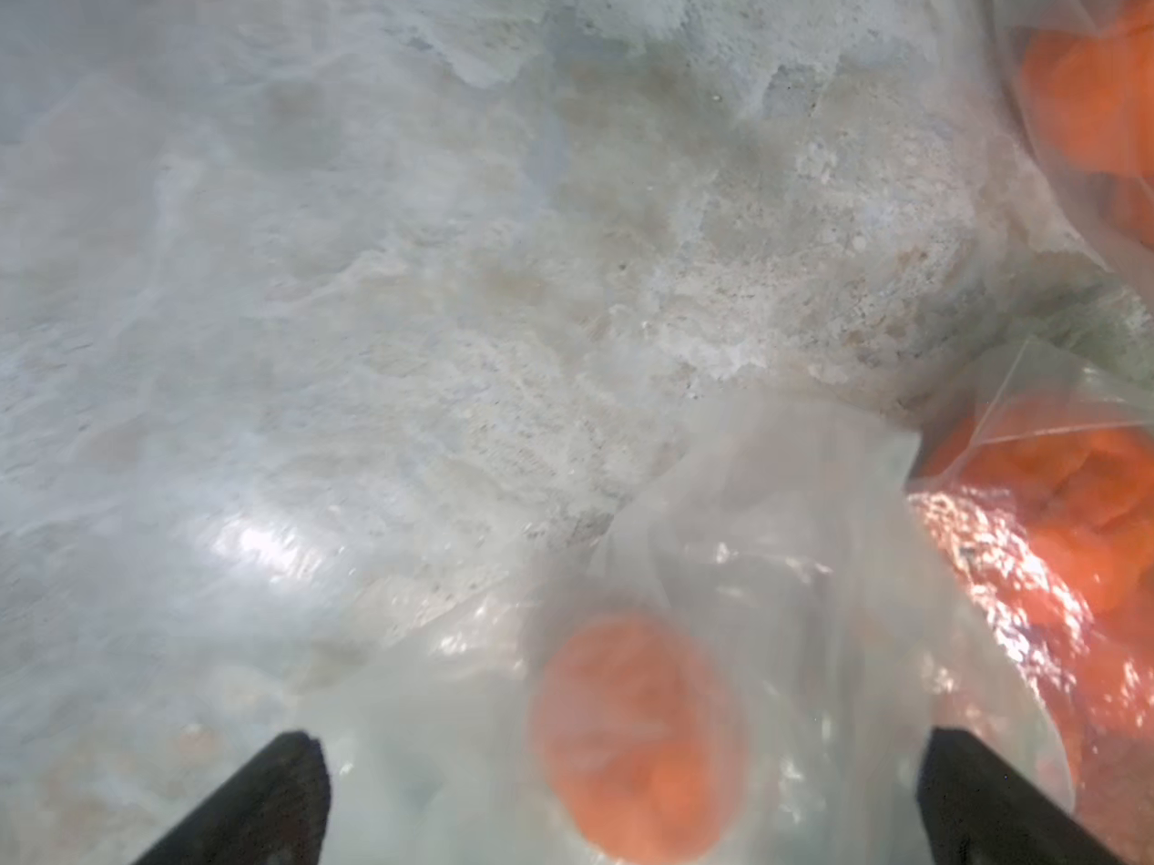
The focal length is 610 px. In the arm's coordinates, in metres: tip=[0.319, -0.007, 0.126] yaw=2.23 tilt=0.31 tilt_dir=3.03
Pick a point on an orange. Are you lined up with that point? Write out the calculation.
Orange: at (1133, 94)
Going straight down, the gripper lands at: (544, 472)
Error right in the picture ≈ 0.162 m
Error up in the picture ≈ 0.108 m
Picture right, in the arm's axes = (cos(yaw), sin(yaw)) = (cos(2.23), sin(2.23)) = (-0.612, 0.790)
Picture up, in the arm's axes = (-sin(yaw), cos(yaw)) = (-0.790, -0.612)
Move = error right · picture right + error up · picture up = 0.162 · (-0.612, 0.790) + 0.108 · (-0.790, -0.612) = (-0.184, 0.062) m
New position = tip + move = (0.319, -0.007) + (-0.184, 0.062) = (0.135, 0.055) m
Length of the move = √((-0.184)² + 0.062²) = 0.194 m
Lined up (within 0.02 m)? 0.194 ≥ 0.02, so no
